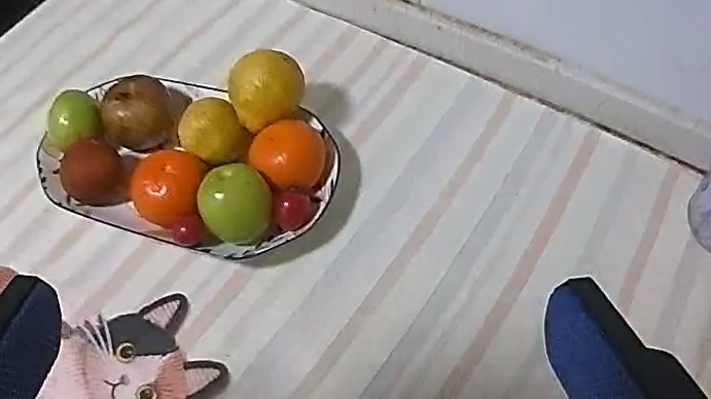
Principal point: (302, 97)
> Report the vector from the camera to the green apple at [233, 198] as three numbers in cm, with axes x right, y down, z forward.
(-4.8, 6.6, 45.4)
